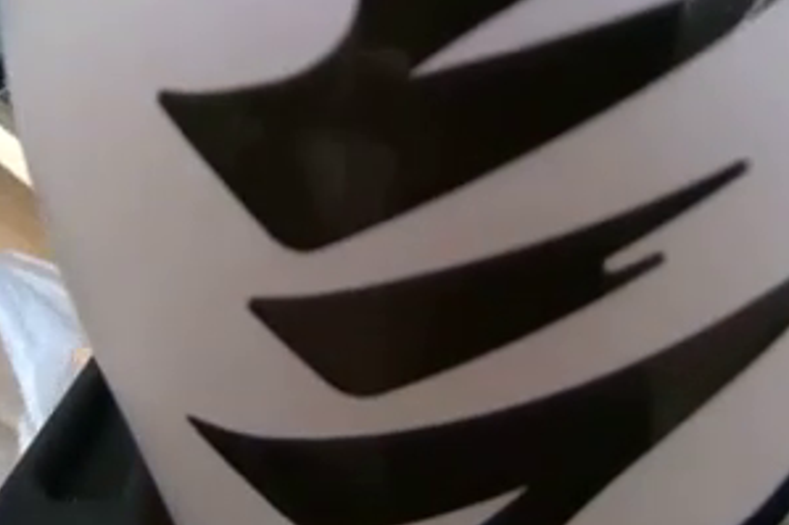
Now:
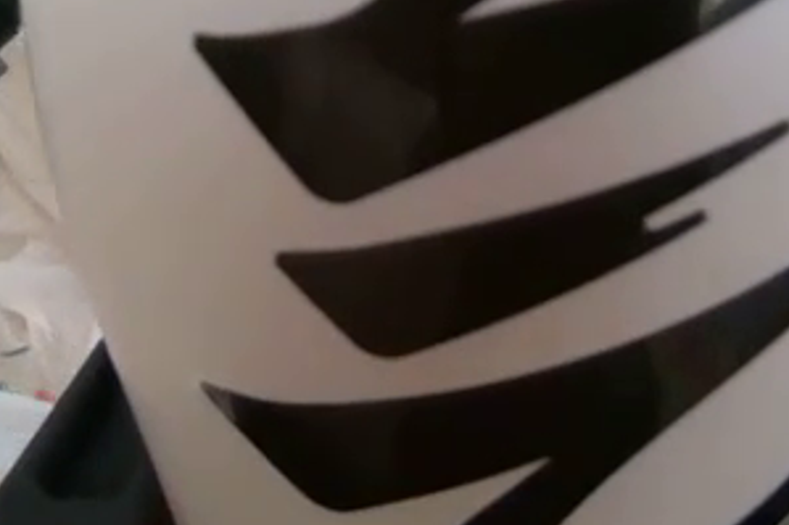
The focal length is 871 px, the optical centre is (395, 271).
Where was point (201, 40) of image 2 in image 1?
moved
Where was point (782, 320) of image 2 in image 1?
on the gripper
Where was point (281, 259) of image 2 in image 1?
moved
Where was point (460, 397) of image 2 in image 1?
moved
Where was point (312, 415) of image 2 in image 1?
on the gripper
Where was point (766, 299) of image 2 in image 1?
on the gripper
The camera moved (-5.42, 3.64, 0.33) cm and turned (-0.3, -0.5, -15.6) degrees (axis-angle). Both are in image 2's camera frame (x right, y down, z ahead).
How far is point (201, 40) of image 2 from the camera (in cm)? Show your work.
In image 1: it moved, so can't triangulate
Depth ≈ 5.0 cm
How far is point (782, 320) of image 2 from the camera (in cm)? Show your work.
In image 1: it moves with the camera, so can't triangulate
Depth ≈ 5.8 cm
